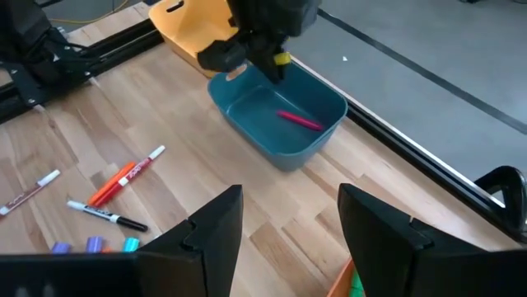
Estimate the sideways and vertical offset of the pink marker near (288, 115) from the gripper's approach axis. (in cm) Right by 2.6 cm, down by 5.8 cm
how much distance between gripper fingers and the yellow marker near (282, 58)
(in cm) 28.9 cm
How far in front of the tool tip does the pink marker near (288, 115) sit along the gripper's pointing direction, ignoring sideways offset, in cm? 38.0 cm
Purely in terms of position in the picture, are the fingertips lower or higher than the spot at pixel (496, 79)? Lower
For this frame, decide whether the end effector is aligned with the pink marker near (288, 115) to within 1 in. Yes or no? No
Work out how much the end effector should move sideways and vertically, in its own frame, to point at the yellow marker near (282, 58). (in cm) Right by 0.9 cm, up by 4.4 cm
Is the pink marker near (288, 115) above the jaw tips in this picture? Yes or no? Yes
